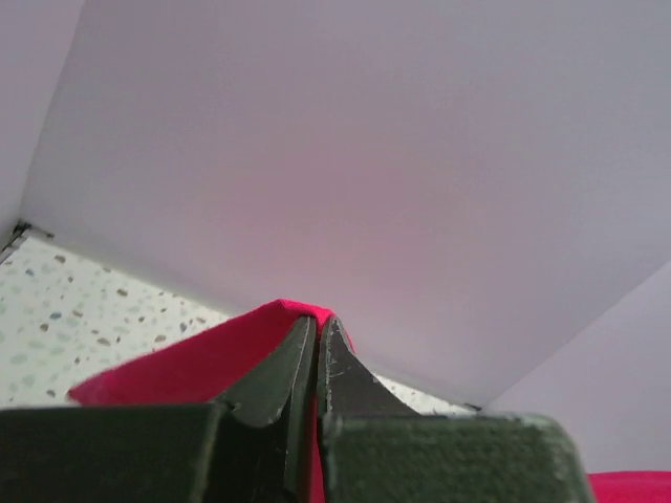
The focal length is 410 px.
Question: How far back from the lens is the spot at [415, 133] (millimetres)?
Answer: 694 millimetres.

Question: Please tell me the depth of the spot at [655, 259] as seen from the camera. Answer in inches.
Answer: 35.5 inches.

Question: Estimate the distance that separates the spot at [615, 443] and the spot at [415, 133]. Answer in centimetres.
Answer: 76.7 centimetres.

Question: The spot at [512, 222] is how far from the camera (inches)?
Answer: 32.0 inches.

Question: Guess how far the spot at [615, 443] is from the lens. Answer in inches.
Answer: 33.3 inches.

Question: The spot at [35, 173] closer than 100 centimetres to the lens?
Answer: Yes.

